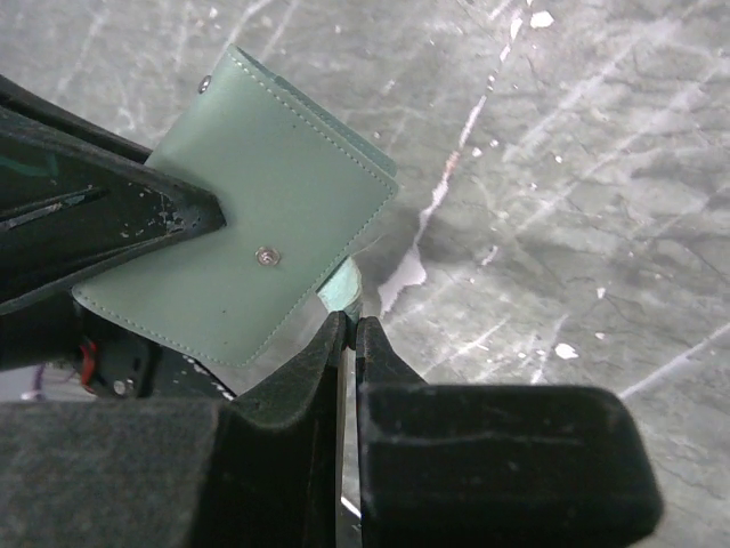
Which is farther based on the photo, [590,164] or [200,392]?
[200,392]

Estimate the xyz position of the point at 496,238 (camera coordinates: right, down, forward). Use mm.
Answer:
(56, -15, 203)

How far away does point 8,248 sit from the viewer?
0.410 ft

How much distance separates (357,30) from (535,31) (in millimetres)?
92

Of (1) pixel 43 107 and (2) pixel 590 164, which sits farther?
(2) pixel 590 164

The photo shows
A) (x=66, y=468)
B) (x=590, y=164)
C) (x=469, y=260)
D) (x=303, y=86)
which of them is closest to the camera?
(x=66, y=468)

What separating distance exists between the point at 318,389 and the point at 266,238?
0.083m

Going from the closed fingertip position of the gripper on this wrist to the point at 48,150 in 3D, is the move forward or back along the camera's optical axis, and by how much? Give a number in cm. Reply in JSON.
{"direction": "back", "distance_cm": 3.2}

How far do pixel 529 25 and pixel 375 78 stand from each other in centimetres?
7.7

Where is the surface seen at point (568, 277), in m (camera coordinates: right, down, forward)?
(0.083, 0.003, 0.189)

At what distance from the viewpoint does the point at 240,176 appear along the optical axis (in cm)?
14.6

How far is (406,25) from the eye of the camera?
0.220 metres

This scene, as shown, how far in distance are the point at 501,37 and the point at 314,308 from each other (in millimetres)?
165

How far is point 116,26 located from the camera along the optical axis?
0.333 m

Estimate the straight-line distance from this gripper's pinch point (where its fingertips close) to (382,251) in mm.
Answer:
87

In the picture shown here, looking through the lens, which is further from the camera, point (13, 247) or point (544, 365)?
point (544, 365)

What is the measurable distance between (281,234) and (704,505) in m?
0.189

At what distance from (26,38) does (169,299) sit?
0.401 meters

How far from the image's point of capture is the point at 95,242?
13.3cm

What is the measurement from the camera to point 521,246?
7.79 inches

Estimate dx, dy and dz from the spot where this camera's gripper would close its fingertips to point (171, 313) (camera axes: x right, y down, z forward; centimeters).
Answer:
(-7.0, -0.2, 1.1)

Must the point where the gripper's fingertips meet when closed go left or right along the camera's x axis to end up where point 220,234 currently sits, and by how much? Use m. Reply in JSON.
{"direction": "left", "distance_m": 0.049}

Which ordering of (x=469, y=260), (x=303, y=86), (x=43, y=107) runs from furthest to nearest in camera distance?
(x=303, y=86) > (x=469, y=260) > (x=43, y=107)

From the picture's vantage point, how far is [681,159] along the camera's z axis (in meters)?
0.168

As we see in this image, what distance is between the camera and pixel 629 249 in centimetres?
17.8

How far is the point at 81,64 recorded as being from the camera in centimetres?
35.8

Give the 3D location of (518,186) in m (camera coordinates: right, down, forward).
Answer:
(0.064, -0.037, 0.198)
